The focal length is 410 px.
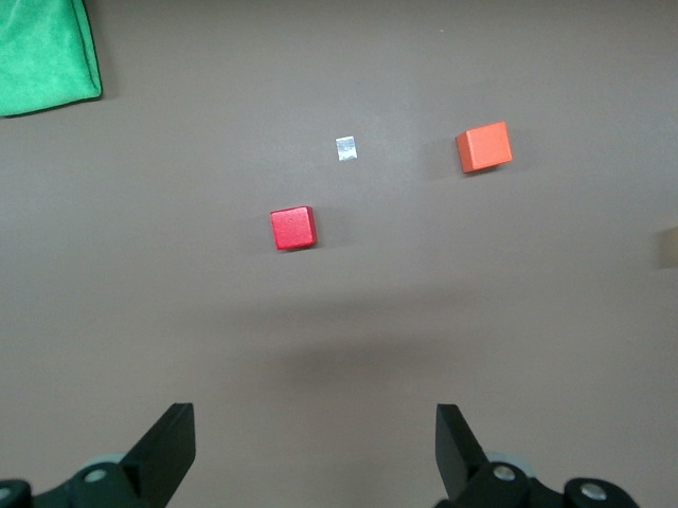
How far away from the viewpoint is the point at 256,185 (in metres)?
0.561

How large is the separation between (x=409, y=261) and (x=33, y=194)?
1.745 ft

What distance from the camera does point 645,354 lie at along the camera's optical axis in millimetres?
577

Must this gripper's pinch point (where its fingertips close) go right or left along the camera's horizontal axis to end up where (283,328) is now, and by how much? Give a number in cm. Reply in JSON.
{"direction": "left", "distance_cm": 7.3}

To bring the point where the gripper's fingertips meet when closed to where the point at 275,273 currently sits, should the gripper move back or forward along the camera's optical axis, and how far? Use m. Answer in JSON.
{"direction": "forward", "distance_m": 0.410}

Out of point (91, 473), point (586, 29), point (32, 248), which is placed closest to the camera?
point (91, 473)

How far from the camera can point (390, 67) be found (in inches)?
21.28

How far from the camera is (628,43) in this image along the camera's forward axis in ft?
1.743

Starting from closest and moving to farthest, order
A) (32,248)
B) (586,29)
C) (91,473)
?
1. (91,473)
2. (586,29)
3. (32,248)

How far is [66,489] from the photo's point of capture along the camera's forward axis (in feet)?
0.328

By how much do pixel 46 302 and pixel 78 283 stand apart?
0.057 meters

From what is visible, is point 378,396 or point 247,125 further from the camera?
point 378,396

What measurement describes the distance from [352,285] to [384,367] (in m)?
0.128

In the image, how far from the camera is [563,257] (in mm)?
564

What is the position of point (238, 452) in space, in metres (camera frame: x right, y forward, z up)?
(-0.153, 0.605, -0.288)

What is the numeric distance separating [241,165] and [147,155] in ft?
0.424

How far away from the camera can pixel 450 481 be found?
13.0 centimetres

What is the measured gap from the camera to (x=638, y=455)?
1.948 feet

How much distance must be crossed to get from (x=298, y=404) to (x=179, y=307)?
220mm

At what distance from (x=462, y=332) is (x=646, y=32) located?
0.460 meters

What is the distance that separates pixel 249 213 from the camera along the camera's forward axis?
56.6 cm

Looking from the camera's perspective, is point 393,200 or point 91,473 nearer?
point 91,473

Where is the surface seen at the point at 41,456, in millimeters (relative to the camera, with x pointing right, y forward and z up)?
(-451, 612, -298)

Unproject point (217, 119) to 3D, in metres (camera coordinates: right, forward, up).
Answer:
(-0.168, 0.552, 0.189)

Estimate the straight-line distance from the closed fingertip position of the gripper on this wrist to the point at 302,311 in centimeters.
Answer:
41.8

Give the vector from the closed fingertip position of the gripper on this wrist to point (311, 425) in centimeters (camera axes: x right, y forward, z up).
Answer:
(-3.4, 43.3, -18.2)

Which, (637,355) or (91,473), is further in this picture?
(637,355)
